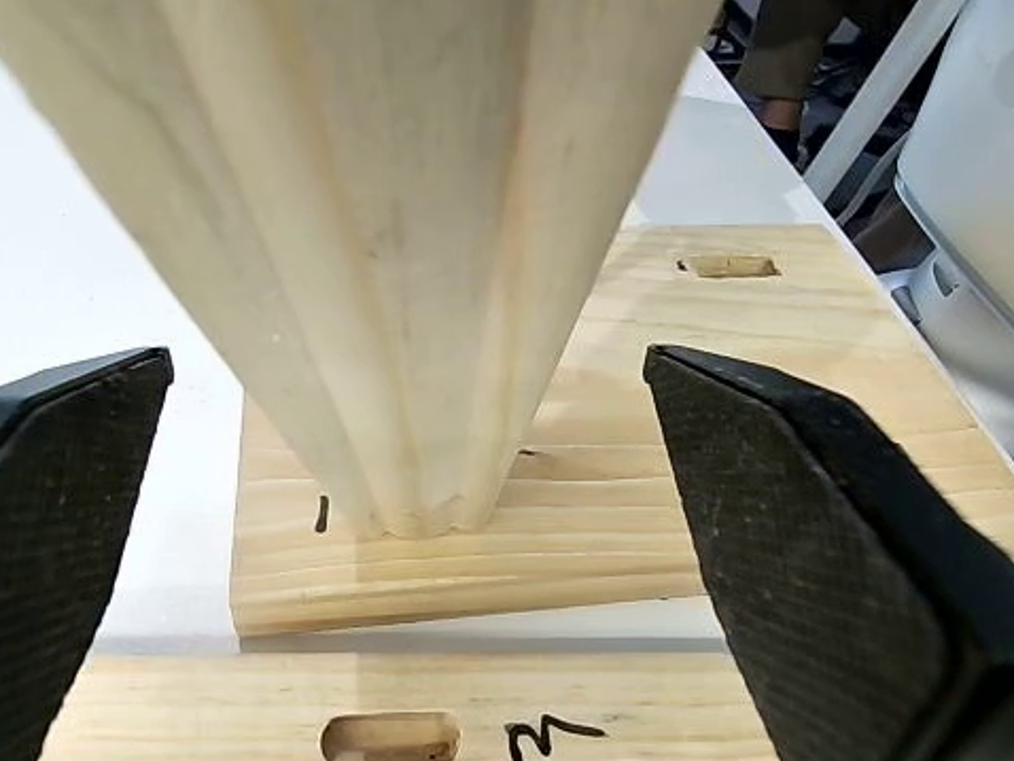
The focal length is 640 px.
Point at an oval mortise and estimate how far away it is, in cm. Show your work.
Position in the image: (380, 738)
Edge pixels: (321, 740), (459, 740)
Size in pixels = 459 − 321 = 138 px
Real size ≈ 2.8 cm
Depth = focal length × real size ÷ size in pixels = 640 × 2.8 ÷ 138 = 13.0 cm
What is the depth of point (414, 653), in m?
0.145
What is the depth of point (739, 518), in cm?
7.4
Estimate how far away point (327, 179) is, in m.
0.062
